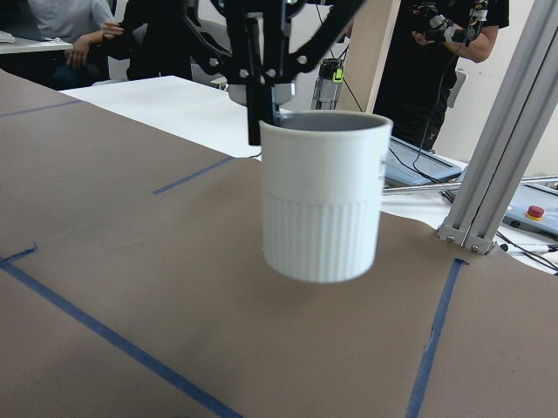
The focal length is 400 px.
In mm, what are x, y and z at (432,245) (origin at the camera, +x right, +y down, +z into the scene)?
(208, 51, 551)

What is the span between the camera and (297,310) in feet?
1.333

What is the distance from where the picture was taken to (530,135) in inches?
17.97

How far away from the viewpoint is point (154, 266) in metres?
0.436

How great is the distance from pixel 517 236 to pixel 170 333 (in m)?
0.742

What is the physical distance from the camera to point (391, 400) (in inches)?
12.97

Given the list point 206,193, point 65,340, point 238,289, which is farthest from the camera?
point 206,193

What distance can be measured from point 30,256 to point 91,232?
6.9 centimetres

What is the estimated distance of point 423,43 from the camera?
52.60 inches

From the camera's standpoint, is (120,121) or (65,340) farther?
(120,121)

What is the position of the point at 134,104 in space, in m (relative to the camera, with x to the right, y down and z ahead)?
(-0.444, -0.317, 1.232)

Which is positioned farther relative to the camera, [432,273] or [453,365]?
[432,273]

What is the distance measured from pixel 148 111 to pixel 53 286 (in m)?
0.899

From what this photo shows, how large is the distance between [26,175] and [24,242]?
17.3 centimetres

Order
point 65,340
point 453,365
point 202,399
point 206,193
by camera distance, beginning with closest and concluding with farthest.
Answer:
1. point 202,399
2. point 65,340
3. point 453,365
4. point 206,193

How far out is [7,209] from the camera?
49.0 centimetres

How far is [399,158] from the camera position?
1.034 metres

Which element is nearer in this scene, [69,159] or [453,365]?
[453,365]

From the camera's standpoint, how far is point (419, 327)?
1.340 feet

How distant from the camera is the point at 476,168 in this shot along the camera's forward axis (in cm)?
49.7

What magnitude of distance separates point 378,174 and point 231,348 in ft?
0.644

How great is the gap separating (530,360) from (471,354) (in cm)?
6.1

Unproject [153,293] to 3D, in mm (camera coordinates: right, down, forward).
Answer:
(-126, 85, 399)
